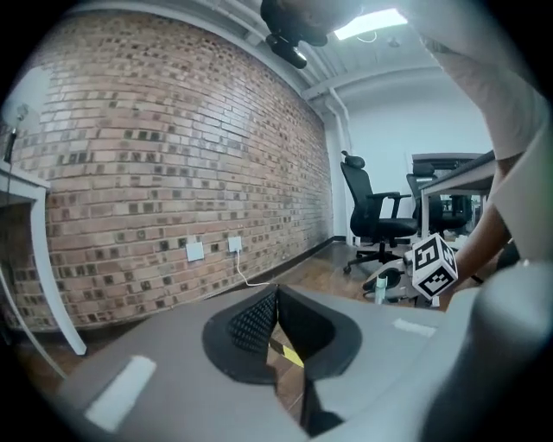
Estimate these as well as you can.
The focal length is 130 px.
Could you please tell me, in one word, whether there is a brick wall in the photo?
Yes
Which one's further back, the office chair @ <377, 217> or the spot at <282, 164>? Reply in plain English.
When the office chair @ <377, 217> and the spot at <282, 164> are compared by camera distance, the farther is the spot at <282, 164>.
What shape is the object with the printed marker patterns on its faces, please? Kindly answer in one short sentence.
It is roughly cube-shaped, with several flat faces.
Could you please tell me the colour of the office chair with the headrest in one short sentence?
The office chair is black.
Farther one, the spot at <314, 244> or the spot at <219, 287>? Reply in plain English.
Between the spot at <314, 244> and the spot at <219, 287>, the greater distance from the camera belongs to the spot at <314, 244>.
